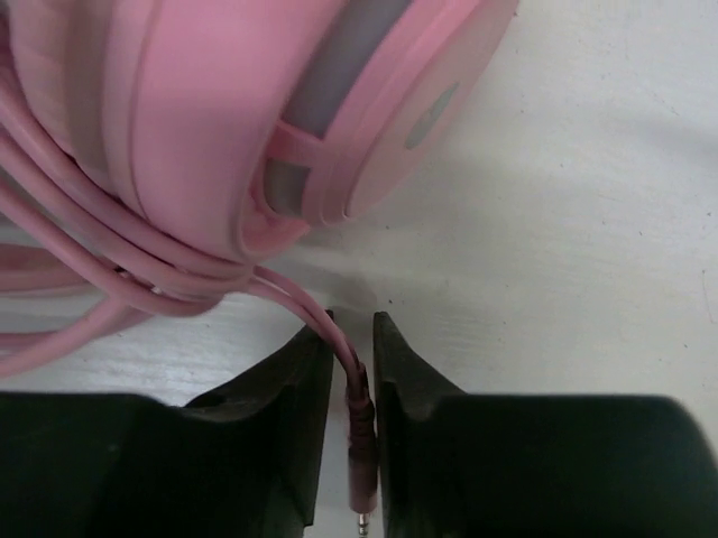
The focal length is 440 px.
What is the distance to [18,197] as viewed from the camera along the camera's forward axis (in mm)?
73

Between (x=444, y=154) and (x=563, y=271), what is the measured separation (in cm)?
6.1

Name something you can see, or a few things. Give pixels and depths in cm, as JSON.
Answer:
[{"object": "earcup", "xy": [214, 102], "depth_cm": 5.1}]

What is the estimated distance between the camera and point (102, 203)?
0.070 meters

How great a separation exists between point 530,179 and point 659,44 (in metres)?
0.064

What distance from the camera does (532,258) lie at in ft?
0.513

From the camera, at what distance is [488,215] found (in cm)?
15.2

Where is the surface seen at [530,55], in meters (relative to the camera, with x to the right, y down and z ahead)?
(0.054, -0.070, 0.146)

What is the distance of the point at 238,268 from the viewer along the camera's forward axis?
0.292ft

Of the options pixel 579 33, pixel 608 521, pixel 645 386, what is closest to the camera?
pixel 608 521

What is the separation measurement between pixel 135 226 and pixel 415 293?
9.9cm

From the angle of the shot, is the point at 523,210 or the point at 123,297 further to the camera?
the point at 523,210

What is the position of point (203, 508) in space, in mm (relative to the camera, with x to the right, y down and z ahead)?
(-16, 24, 43)

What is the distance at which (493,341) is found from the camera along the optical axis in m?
0.159

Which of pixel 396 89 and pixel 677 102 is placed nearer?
pixel 396 89

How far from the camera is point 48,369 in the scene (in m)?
0.142

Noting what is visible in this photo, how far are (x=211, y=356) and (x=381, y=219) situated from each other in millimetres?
74

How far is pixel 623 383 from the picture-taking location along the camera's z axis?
0.552 feet
